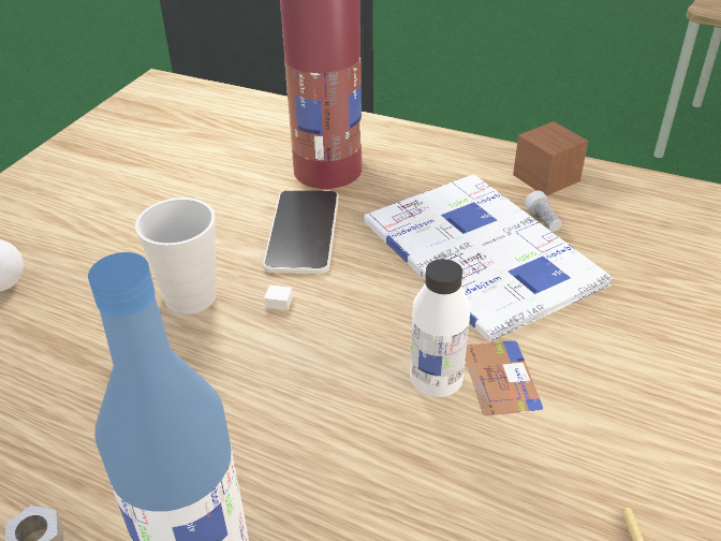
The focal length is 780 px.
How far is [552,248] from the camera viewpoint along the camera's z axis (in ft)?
2.802

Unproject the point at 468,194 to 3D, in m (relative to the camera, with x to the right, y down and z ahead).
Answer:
(0.128, -0.090, 0.934)

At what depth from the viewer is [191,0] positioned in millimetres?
1962

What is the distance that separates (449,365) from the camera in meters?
0.683

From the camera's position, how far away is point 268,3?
1.872 m

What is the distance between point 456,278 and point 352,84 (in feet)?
1.148

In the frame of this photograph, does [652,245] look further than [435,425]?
Yes

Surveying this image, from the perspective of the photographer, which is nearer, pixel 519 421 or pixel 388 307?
pixel 519 421

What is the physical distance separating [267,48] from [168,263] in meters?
1.333

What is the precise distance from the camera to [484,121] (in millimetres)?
2662

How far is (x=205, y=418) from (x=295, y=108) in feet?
1.796

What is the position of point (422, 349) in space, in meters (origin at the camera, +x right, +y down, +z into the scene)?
(0.053, 0.068, 0.677)

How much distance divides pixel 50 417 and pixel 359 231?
0.391 m

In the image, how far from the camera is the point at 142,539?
475 millimetres

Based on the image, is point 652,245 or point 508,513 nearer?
point 508,513

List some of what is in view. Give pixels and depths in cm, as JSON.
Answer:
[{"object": "book", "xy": [489, 253], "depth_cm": 84.8}, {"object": "cube", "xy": [549, 158], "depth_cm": 91.5}, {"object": "bolt", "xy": [543, 209], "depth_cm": 89.5}]

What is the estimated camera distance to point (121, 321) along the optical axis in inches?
15.02

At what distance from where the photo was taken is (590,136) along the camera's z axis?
2573mm
